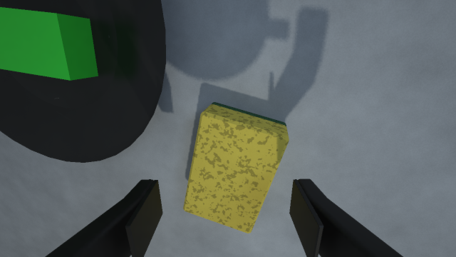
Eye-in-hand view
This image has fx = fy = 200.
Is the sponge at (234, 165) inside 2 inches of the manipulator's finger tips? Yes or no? Yes
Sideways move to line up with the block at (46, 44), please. The arm's lateral step to align the jaws with the block at (46, 44) is 5.2 inches to the left.
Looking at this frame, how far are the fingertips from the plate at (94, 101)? The distance from the fingertips to the plate is 6.2 inches.
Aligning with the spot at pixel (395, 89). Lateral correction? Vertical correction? The horizontal and vertical correction to target the spot at pixel (395, 89) is 4.6 inches to the right and 2.2 inches up.
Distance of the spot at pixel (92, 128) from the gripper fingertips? Measured at the fingertips, my distance to the spot at pixel (92, 128) is 6.0 inches.
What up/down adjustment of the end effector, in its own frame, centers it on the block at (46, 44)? From the hand camera's perspective, the block at (46, 44) is offset from the gripper centerline by 3.4 inches up.
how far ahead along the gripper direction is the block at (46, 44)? The gripper's remaining advance to be level with the block at (46, 44) is 2.3 inches.
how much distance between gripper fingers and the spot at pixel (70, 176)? The spot at pixel (70, 176) lies roughly 9.0 inches from the fingertips.
